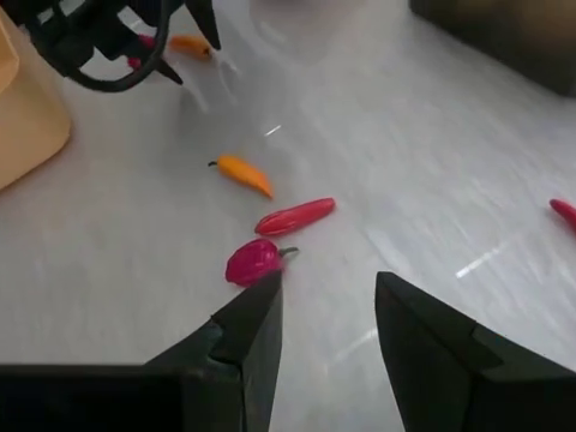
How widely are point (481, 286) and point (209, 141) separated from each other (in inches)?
9.23

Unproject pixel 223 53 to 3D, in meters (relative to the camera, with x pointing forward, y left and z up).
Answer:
(0.376, 0.062, 0.157)

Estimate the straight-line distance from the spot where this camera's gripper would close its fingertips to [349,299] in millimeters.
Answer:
145

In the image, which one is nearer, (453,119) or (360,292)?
(360,292)

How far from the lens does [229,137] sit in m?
0.329

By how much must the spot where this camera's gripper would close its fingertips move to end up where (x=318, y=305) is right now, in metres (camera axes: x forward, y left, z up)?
(0.142, -0.008, -0.038)

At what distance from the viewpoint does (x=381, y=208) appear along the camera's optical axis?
10.58 inches

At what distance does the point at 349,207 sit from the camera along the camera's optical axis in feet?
0.902

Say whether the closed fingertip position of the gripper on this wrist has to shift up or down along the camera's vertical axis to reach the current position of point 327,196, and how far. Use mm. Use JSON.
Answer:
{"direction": "up", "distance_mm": 33}

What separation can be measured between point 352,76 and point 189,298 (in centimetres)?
22.0

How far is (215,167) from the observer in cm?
31.9

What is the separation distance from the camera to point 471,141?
274 millimetres

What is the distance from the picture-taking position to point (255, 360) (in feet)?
0.214

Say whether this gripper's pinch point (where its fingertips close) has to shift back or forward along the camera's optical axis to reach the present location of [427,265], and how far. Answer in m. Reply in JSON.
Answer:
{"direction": "forward", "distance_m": 0.136}

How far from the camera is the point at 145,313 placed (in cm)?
27.8

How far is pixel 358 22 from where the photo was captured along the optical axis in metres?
0.352

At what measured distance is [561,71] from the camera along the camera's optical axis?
255 millimetres

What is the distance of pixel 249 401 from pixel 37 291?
0.314 m

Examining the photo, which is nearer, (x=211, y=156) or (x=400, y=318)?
(x=400, y=318)

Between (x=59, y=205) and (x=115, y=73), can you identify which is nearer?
(x=59, y=205)

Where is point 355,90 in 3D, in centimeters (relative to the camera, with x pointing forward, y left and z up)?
(31.8, -5.6, 10.3)

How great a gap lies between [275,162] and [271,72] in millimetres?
97

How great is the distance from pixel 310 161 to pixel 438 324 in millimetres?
235

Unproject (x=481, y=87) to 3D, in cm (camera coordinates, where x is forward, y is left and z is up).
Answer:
(29.1, -14.6, 9.7)

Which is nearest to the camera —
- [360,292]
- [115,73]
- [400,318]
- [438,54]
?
[400,318]

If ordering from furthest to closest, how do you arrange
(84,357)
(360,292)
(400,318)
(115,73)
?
(115,73) > (84,357) > (360,292) > (400,318)

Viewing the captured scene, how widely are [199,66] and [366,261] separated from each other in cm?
25.2
